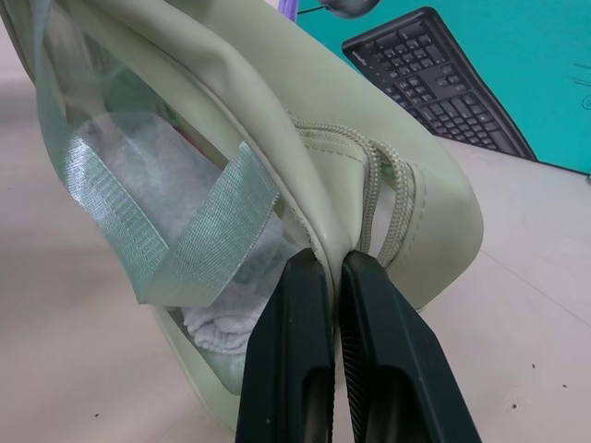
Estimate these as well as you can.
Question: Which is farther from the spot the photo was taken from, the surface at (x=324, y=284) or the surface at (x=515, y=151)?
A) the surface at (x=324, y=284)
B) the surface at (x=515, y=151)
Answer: B) the surface at (x=515, y=151)

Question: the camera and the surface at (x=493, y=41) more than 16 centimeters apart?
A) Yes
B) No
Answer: A) Yes

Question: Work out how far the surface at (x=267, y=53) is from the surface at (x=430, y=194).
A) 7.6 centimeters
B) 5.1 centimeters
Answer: A) 7.6 centimeters

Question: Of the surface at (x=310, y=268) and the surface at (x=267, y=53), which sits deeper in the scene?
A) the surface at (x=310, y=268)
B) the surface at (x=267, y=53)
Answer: B) the surface at (x=267, y=53)

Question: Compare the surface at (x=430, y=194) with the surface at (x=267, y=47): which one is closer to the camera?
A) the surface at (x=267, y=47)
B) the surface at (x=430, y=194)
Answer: B) the surface at (x=430, y=194)

